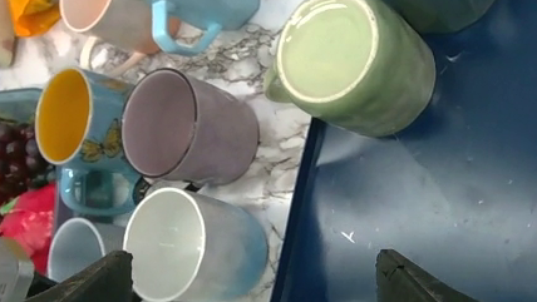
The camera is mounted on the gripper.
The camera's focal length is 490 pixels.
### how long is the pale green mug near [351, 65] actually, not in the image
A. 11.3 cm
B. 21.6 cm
A. 11.3 cm

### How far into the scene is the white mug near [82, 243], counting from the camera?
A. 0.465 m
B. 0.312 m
A. 0.465 m

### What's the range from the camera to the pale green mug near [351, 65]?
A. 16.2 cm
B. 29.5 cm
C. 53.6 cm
B. 29.5 cm

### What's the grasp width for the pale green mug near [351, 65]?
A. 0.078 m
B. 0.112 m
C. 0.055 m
A. 0.078 m

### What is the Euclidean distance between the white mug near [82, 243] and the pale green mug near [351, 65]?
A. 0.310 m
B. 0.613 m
A. 0.310 m

